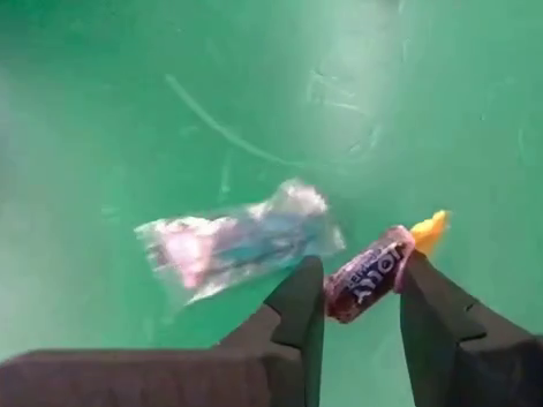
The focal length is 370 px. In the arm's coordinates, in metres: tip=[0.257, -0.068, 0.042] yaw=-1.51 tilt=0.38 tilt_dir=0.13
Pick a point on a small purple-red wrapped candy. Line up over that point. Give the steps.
Small purple-red wrapped candy: at (366, 277)
Spot straight below the gripper: (359, 275)
Offset right in the picture ≈ 0.001 m
Offset up in the picture ≈ 0.000 m
Picture right, in the arm's axes = (cos(yaw), sin(yaw)) = (cos(-1.51), sin(-1.51)) = (0.061, -0.998)
Picture up, in the arm's axes = (-sin(yaw), cos(yaw)) = (0.998, 0.061)
Move = offset right · picture right + offset up · picture up = 0.001 · (0.061, -0.998) + 0.000 · (0.998, 0.061) = (0.000, -0.001) m
Target = tip + move = (0.257, -0.068) + (0.000, -0.001) = (0.257, -0.069) m
Length of the move = √(0.000² + (-0.001)²) = 0.001 m
Lined up already (within 0.02 m)? 0.001 < 0.02, so yes
